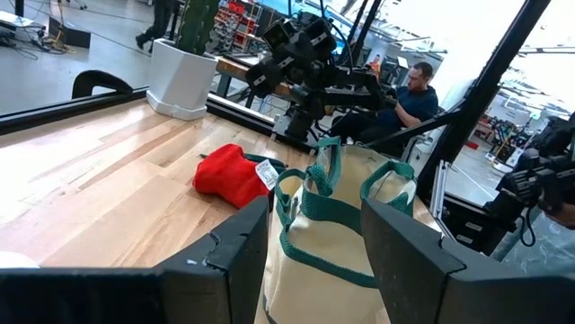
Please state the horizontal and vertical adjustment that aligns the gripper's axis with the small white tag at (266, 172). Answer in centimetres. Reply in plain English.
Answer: In gripper coordinates, pointing the fingers straight at the small white tag at (266, 172) calls for a shift of 4.2 centimeters to the left and 8.8 centimeters down.
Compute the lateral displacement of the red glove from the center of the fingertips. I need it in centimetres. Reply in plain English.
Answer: For the fingers to line up with the red glove, the hand should shift 9.6 centimeters to the left.
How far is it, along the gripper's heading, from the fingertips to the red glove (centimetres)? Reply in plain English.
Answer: To be level with the red glove, the gripper must still advance 26.9 centimeters.
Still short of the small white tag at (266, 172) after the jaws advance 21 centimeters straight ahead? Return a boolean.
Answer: True
